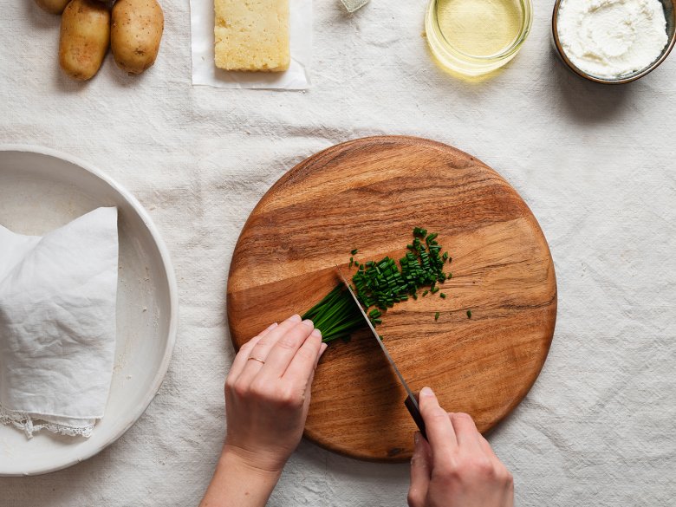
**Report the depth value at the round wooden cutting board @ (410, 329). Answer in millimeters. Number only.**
828

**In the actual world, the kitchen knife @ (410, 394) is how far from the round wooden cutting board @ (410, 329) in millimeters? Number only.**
86

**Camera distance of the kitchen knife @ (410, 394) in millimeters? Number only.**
759

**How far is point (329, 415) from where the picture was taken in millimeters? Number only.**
825

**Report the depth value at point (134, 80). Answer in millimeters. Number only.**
869

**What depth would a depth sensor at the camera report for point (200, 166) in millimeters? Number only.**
872

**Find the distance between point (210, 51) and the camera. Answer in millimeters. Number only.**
868

